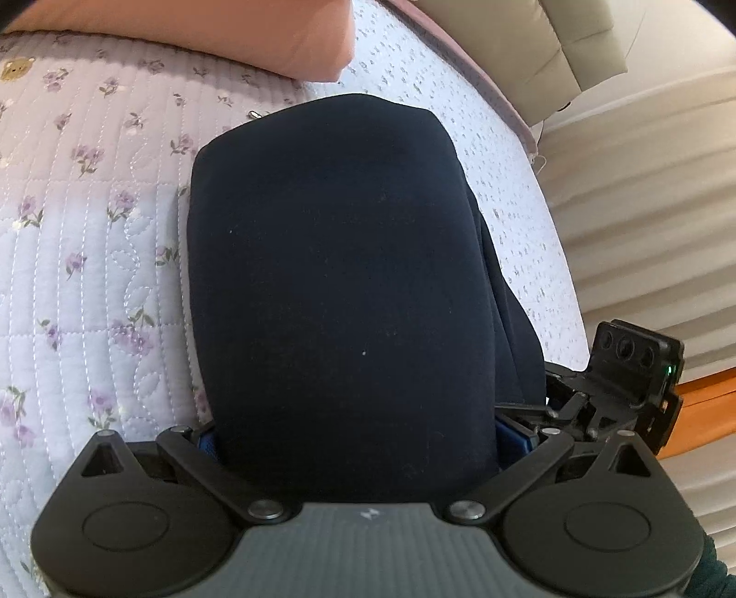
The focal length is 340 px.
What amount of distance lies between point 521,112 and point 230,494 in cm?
136.3

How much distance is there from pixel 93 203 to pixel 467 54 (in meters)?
0.997

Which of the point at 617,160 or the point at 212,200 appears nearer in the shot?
the point at 212,200

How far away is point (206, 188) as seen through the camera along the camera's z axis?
0.110 metres

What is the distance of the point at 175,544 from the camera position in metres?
0.044

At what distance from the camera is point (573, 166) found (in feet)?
4.452

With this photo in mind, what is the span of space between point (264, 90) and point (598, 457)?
0.252m

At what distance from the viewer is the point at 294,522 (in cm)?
5.6

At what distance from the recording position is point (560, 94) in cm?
90.7

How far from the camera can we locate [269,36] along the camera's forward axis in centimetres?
14.6

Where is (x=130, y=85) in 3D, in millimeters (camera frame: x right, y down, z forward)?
(-121, -121, 110)

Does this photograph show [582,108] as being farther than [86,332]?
Yes

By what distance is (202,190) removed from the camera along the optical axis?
0.365ft

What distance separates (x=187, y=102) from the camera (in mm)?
136

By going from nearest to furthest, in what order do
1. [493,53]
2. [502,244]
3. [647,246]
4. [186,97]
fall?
[186,97]
[502,244]
[493,53]
[647,246]

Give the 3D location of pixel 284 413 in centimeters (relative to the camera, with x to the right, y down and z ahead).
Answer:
(-2.4, 2.5, 9.3)

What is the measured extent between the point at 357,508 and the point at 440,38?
0.949 metres

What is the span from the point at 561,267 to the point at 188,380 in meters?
0.972

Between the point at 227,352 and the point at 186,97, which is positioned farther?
the point at 186,97

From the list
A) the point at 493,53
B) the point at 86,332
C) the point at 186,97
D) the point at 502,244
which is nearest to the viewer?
the point at 86,332

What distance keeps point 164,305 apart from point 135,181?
57mm

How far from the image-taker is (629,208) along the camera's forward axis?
118.4 centimetres

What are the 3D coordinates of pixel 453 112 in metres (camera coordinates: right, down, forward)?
(0.145, -0.369, 0.508)
